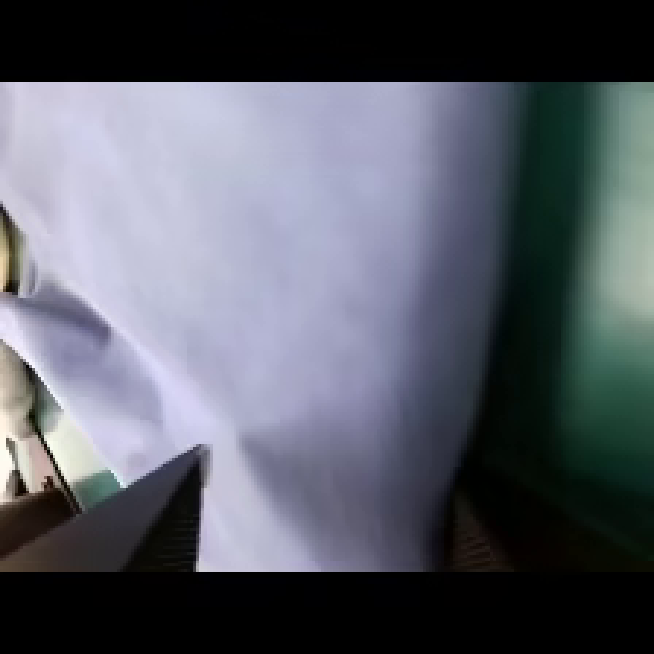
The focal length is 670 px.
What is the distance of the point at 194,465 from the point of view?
0.153 m

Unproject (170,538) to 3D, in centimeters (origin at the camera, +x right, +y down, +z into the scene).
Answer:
(-2.4, 3.7, 13.9)

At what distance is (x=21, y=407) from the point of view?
0.610 meters

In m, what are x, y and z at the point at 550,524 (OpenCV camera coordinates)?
(0.048, 0.029, 0.122)

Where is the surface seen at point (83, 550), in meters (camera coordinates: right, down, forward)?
(-0.033, 0.030, 0.109)

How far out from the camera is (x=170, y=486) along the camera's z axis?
139 mm

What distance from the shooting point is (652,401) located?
0.115m

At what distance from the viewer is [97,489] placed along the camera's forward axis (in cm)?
52.1

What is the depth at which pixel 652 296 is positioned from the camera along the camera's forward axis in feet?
0.364

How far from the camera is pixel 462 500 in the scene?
0.463 ft

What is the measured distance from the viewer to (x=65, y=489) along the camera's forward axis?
0.611 metres

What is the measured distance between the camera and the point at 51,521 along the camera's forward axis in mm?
591
